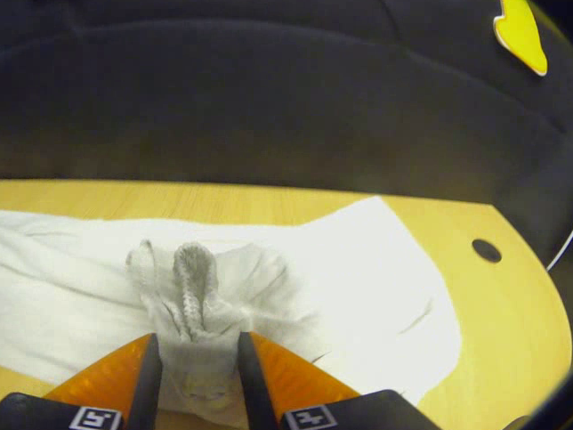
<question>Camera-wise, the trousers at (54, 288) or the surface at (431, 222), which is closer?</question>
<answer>It's the trousers at (54, 288).</answer>
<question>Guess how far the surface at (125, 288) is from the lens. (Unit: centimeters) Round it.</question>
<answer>Roughly 21 centimeters from the viewpoint.</answer>
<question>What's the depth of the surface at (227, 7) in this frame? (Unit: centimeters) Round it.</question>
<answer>Approximately 20 centimeters.</answer>
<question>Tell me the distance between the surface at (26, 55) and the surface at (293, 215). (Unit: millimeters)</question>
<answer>Approximately 399 millimeters.</answer>
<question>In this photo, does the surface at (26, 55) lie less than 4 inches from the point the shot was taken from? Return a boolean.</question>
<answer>false</answer>
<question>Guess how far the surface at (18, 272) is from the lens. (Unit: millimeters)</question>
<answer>That's 179 millimeters.</answer>
